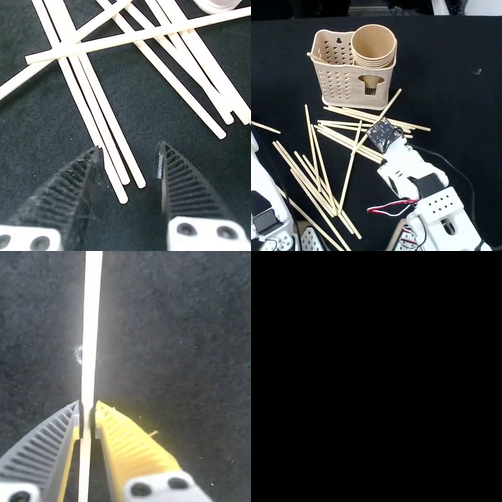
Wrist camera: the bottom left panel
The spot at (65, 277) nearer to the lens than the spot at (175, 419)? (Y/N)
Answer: Y
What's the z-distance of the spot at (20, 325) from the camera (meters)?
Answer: 0.096
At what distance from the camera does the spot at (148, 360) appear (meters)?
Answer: 0.108
